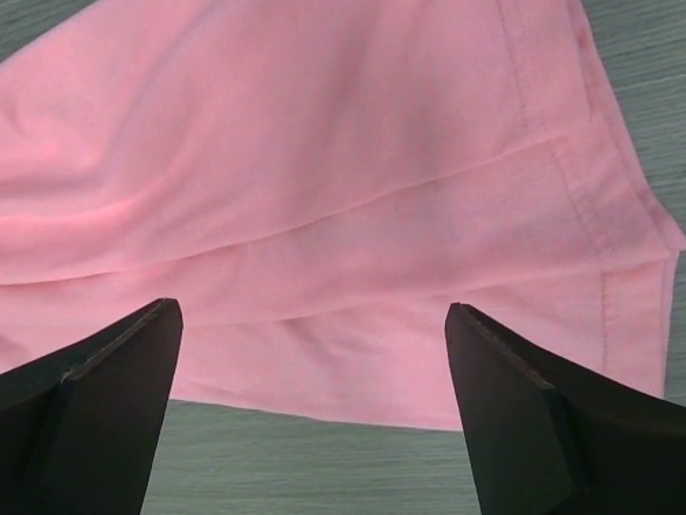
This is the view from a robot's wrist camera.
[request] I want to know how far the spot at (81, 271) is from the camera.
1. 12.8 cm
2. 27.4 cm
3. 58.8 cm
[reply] 2. 27.4 cm
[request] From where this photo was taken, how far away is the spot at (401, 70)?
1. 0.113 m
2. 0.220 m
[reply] 2. 0.220 m
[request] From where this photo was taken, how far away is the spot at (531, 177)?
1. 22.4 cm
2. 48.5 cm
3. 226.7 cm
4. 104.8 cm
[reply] 1. 22.4 cm
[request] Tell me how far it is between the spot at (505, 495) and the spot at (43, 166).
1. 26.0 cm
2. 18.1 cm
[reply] 1. 26.0 cm
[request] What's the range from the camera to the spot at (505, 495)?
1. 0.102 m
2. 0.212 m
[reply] 1. 0.102 m
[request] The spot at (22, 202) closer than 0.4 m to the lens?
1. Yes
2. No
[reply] 1. Yes
